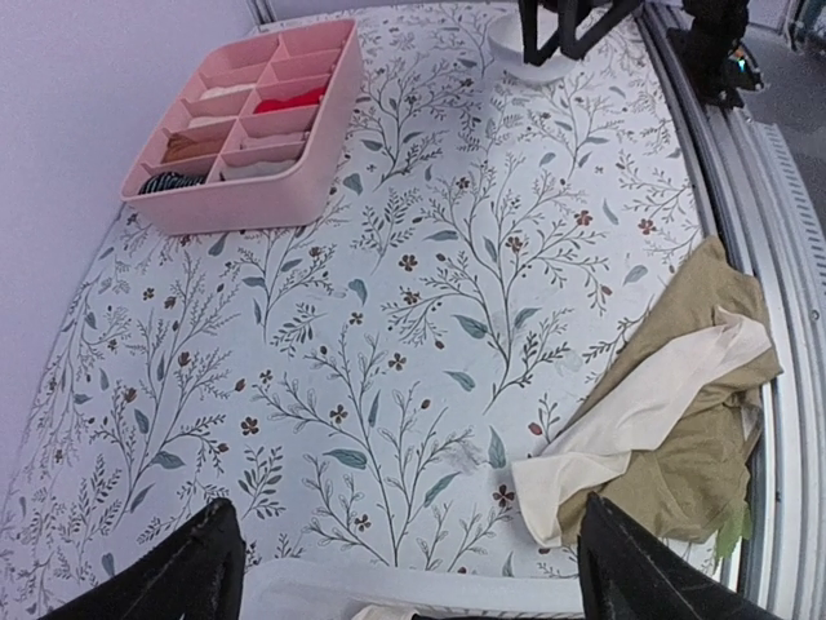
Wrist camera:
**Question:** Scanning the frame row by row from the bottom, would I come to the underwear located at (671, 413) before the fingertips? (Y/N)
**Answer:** N.

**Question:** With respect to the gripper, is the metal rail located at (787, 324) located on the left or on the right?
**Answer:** Right.

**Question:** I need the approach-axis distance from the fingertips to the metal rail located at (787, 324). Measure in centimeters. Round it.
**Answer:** 20 cm.

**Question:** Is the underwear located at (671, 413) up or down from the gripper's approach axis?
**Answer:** Down.

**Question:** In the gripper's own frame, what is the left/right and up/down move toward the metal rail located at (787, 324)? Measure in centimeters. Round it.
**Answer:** 34 cm right and 6 cm down.

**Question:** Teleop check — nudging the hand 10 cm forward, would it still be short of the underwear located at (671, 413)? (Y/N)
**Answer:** Y.

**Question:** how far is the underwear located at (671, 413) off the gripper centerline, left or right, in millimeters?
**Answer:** 195 mm right.

